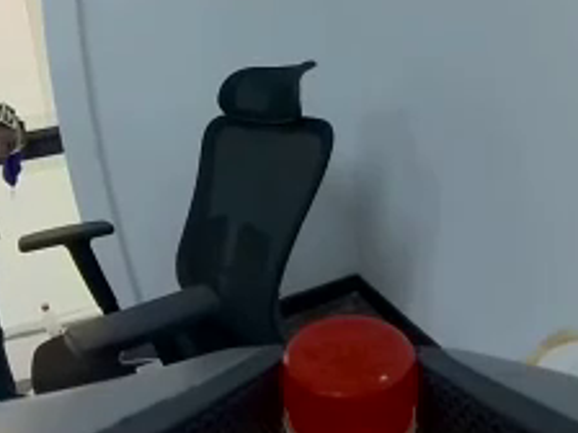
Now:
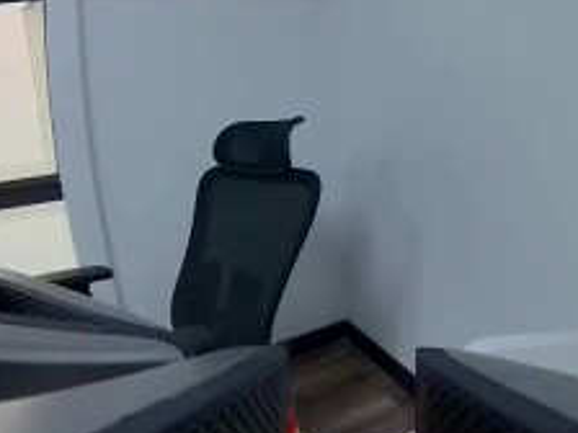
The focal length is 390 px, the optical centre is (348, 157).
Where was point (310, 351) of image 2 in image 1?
[319, 306]
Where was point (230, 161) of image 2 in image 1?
[237, 109]
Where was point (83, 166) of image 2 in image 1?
[83, 117]
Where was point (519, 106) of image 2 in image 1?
[553, 55]
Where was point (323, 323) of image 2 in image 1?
[333, 277]
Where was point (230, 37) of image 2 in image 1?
out of view
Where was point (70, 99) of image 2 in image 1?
[68, 47]
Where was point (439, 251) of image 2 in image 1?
[457, 207]
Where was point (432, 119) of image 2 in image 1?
[453, 67]
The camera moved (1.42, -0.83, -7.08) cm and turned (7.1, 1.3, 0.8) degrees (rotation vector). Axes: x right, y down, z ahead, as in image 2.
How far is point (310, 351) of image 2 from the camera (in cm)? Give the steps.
In image 1: (319, 306)
Lens distortion: too large to triangulate
Depth ~ 174.8 cm
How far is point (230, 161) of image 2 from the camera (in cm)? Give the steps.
In image 1: (237, 109)
Lens distortion: small
With the camera's turn undone = (237, 109) rotated by (-7.1, -1.3, -0.8) degrees = (228, 159)
Shift in x = 228 - 230 = -2 px, too small to triangulate
Depth ~ 120.3 cm
